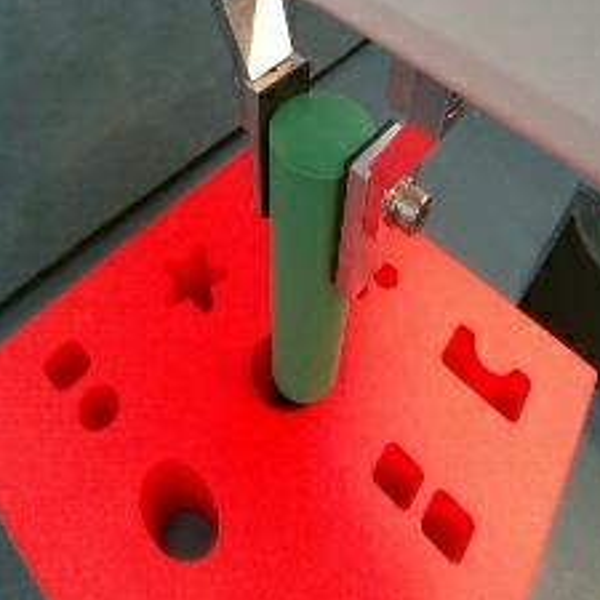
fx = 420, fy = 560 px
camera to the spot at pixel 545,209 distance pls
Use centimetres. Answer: About 36.7 centimetres
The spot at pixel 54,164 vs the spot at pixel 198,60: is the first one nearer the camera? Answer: Yes
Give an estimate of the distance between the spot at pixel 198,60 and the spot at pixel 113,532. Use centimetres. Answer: About 28.4 centimetres
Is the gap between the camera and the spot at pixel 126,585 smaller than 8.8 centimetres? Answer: No
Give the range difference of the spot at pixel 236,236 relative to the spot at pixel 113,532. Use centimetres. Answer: About 8.5 centimetres
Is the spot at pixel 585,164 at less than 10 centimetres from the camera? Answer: Yes
